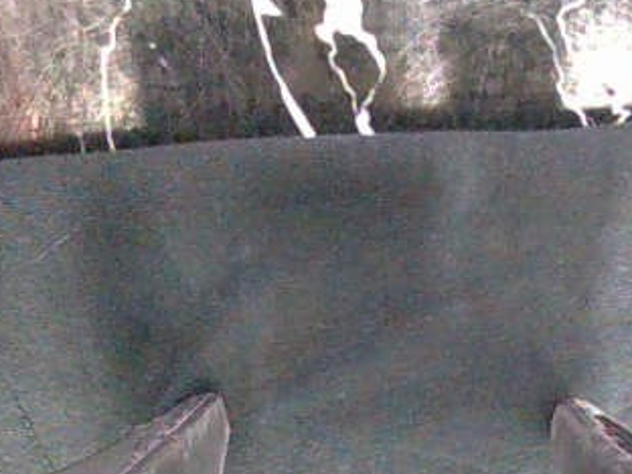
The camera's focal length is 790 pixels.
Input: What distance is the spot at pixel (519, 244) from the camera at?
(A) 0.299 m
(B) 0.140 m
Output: B
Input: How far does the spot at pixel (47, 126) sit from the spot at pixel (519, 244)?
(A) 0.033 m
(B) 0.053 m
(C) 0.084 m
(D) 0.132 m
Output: C
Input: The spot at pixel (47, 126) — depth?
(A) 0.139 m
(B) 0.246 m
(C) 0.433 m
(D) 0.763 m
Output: A
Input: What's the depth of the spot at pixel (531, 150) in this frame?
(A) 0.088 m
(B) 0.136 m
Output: B
